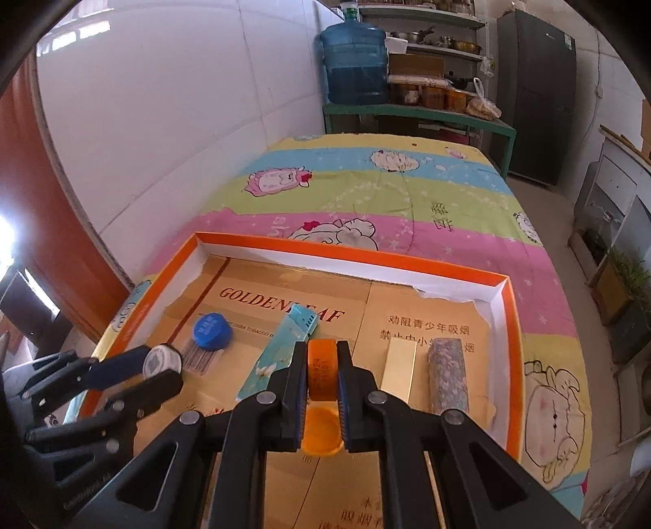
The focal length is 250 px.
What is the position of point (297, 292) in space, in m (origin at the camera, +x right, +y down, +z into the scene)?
(-0.022, 0.007, 0.210)

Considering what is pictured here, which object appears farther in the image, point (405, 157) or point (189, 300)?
point (405, 157)

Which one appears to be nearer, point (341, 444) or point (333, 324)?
point (341, 444)

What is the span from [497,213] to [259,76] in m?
0.573

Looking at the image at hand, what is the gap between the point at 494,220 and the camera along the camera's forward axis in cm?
25.8

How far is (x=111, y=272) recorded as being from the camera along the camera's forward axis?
0.230 meters

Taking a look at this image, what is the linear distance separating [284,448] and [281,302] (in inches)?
5.70

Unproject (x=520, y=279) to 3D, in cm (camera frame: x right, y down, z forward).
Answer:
(19.9, -0.4, 19.5)

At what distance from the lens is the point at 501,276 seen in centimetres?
15.9

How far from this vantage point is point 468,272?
0.557ft

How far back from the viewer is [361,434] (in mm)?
67

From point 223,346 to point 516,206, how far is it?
41.6 centimetres

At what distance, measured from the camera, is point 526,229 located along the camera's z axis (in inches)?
9.62

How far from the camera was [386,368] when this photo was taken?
0.140m

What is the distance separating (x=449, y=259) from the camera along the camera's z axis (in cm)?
22.1

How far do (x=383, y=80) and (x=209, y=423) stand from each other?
45.07 inches

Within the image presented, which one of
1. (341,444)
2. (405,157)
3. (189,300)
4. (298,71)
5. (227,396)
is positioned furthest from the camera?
(298,71)

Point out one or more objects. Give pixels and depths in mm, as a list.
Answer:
- tray (326,248): 203 mm
- white cap (161,361): 131 mm
- orange cap (322,368): 102 mm
- cartoon-print cloth (387,195): 306 mm
- patterned block (448,374): 130 mm
- gold box (399,366): 139 mm
